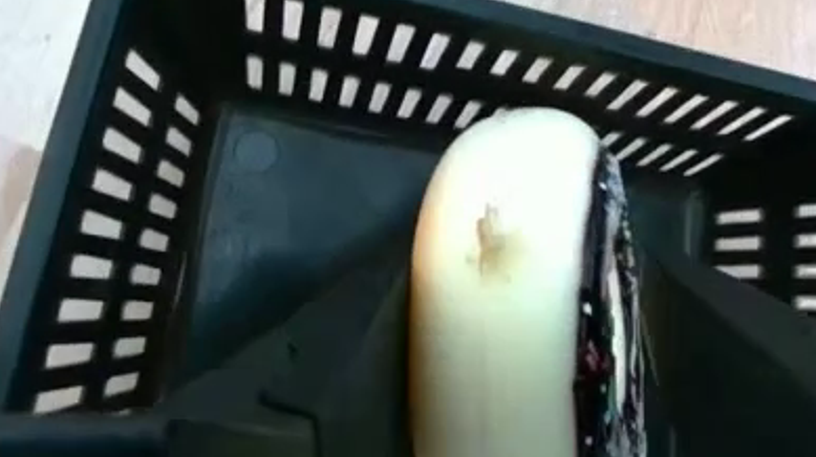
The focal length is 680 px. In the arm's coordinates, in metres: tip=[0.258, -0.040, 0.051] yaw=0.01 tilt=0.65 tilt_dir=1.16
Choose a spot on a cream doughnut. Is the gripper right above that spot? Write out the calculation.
Cream doughnut: at (508, 300)
Going straight down, the gripper lands at: (523, 268)
Gap right in the image ≈ -0.010 m
Gap up in the image ≈ -0.005 m
Image right, in the arm's axes = (cos(yaw), sin(yaw)) = (cos(0.01), sin(0.01)) = (1.000, 0.010)
Image up, in the arm's axes = (-sin(yaw), cos(yaw)) = (-0.010, 1.000)
Move = gap right · image right + gap up · image up = -0.010 · (1.000, 0.010) + (-0.005) · (-0.010, 1.000) = (-0.010, -0.005) m
Target = tip + move = (0.258, -0.040) + (-0.010, -0.005) = (0.248, -0.045) m
Length of the move = √((-0.010)² + (-0.005)²) = 0.011 m
Lined up (within 0.02 m)? 0.011 < 0.02, so yes
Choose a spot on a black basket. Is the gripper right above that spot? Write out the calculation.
Black basket: at (204, 80)
Going straight down, the gripper lands at: (523, 268)
Gap right in the image ≈ -0.055 m
Gap up in the image ≈ 0.044 m
Image right, in the arm's axes = (cos(yaw), sin(yaw)) = (cos(0.01), sin(0.01)) = (1.000, 0.010)
Image up, in the arm's axes = (-sin(yaw), cos(yaw)) = (-0.010, 1.000)
Move = gap right · image right + gap up · image up = -0.055 · (1.000, 0.010) + 0.044 · (-0.010, 1.000) = (-0.055, 0.043) m
Target = tip + move = (0.258, -0.040) + (-0.055, 0.043) = (0.203, 0.003) m
Length of the move = √((-0.055)² + 0.043²) = 0.070 m
Lined up (within 0.02 m)? 0.070 ≥ 0.02, so no
